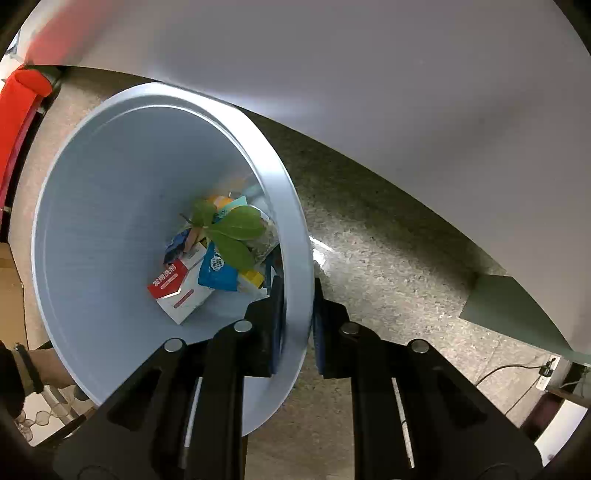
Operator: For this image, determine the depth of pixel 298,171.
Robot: approx. 0.395 m
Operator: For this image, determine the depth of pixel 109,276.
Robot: approx. 0.168 m
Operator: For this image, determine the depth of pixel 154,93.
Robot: approx. 0.108 m
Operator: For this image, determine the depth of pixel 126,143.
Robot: approx. 0.140 m
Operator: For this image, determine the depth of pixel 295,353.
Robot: approx. 0.094 m
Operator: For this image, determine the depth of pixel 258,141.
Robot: approx. 0.101 m
